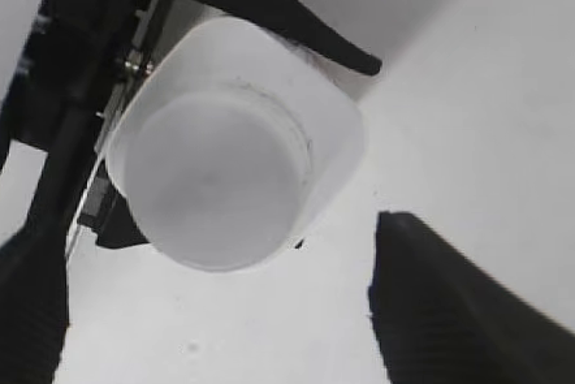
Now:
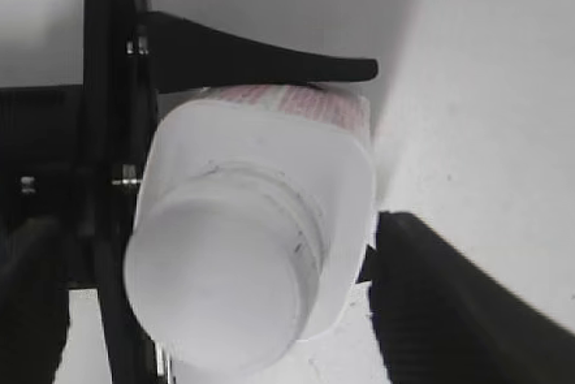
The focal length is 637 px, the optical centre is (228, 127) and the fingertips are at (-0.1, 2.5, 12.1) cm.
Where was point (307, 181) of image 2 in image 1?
[316, 134]
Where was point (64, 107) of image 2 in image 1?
out of view
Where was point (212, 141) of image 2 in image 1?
[247, 61]
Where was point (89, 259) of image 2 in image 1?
[59, 120]
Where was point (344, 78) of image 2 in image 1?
[348, 64]
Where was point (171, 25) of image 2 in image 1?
out of view
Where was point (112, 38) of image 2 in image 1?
out of view
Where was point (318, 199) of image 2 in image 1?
[318, 154]
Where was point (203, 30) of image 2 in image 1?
out of view
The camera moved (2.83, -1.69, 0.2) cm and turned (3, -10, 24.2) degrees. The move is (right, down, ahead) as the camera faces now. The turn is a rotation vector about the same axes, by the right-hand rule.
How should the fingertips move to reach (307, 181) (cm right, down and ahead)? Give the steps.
Match in image 1: (316, 134)
Lens distortion: small
With the camera's turn undone = (316, 134) rotated by (-3, 10, -24.2) degrees = (432, 105)
Parallax in x = 432 − 307 = 125 px
Pixels from centre = 432 − 228 = 204 px
Depth = (focal length × move right − pixels from centre × move ahead) / parallax = (637 × 2.83 − 204 × 0.2) / 125 = (1802.71 − 40.8) / 125 = 1761.91 / 125 = 14.1 cm
Right of the camera = (x − centre x) × depth / focal length = (307 − 228) × 14.1 / 637 = 1.7 cm
Down from the camera = (y − centre y) × depth / focal length = (181 − 127) × 14.1 / 637 = 1.2 cm
Offset = (right, down, depth) − fingertips = (1.7, 1.2, 14.1) − (-0.1, 2.5, 12.1) = (1.8, -1.3, 2.0) cm
Between the fingers? no
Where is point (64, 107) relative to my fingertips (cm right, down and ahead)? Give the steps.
Match in image 1: out of view, so can't triangulate
Estimated depth ≈ 18.0 cm
Right of the camera = (x − centre x) × depth / focal length = (64 − 228) × 18.0 / 637 = -4.6 cm
Down from the camera = (y − centre y) × depth / focal length = (107 − 127) × 18.0 / 637 = -0.6 cm
Offset = (right, down, depth) − fingertips = (-4.6, -0.6, 18.0) − (-0.1, 2.5, 12.1) = (-4.5, -3.1, 5.9) cm
Between the fingers? no
